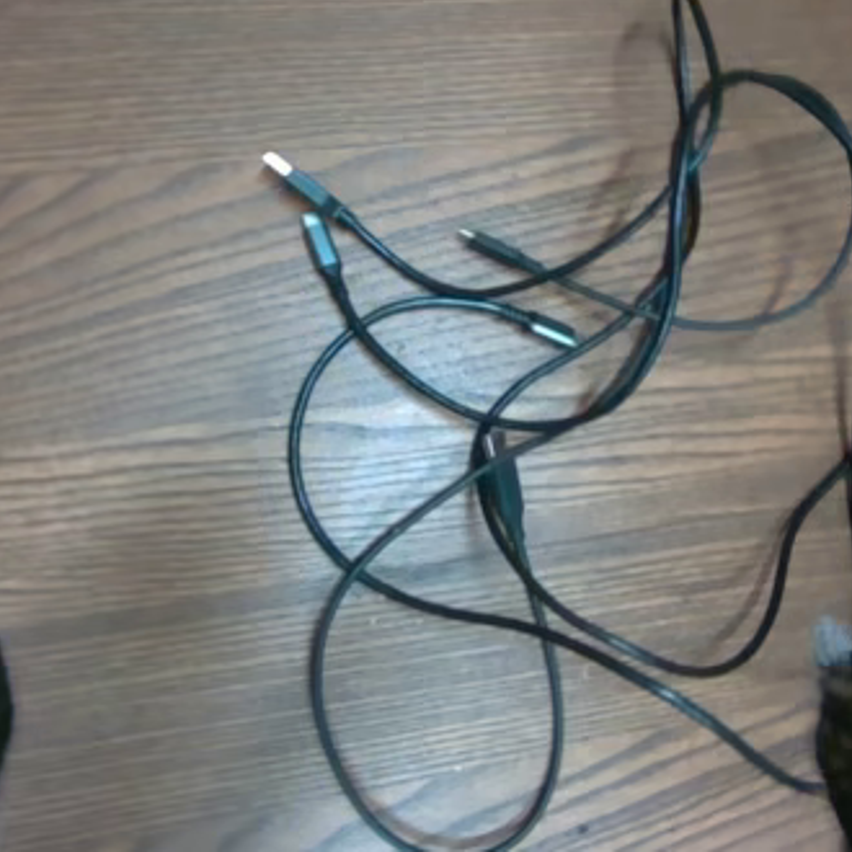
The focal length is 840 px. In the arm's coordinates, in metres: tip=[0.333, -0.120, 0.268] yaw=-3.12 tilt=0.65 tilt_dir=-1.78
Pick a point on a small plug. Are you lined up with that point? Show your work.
Small plug: pixel (300, 182)
Where the gripper would land if lowered vertically: (313, 574)
Error right in the picture ≈ -0.011 m
Error up in the picture ≈ 0.175 m
Picture right, in the arm's axes = (cos(yaw), sin(yaw)) = (cos(-3.12), sin(-3.12)) = (-1.000, -0.022)
Picture up, in the arm's axes = (-sin(yaw), cos(yaw)) = (0.022, -1.000)
Move = error right × picture right + error up × picture up = -0.011 × (-1.000, -0.022) + 0.175 × (0.022, -1.000) = (0.015, -0.175) m
Goal = tip + move = (0.333, -0.120) + (0.015, -0.175) = (0.348, -0.295) m
Distance to move = √(0.015² + (-0.175)²) = 0.176 m
Lined up (within 0.02 m)? 0.176 ≥ 0.02, so no
